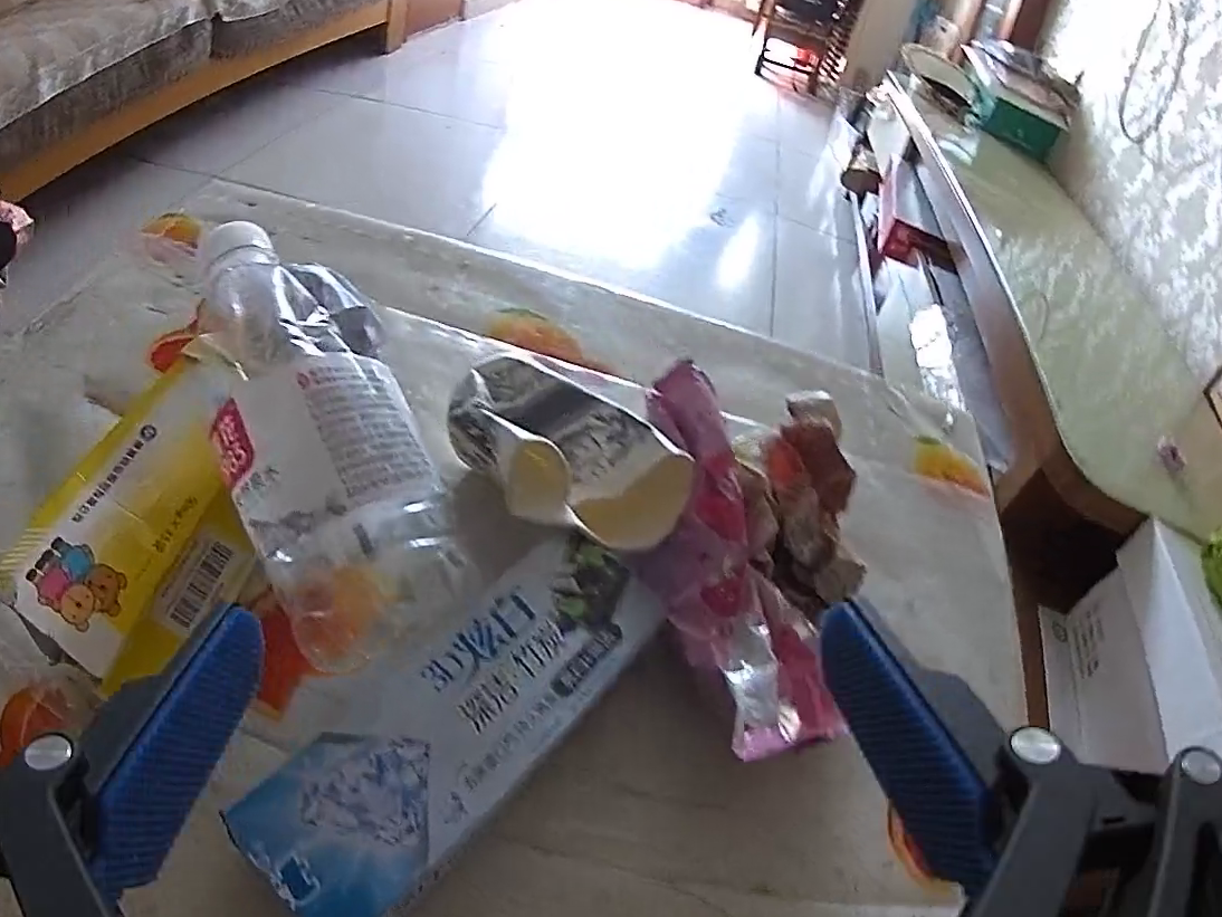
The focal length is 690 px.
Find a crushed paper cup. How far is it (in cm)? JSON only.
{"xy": [569, 457], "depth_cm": 23.4}
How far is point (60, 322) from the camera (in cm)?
29.6
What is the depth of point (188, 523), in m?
0.192
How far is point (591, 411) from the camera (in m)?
0.248
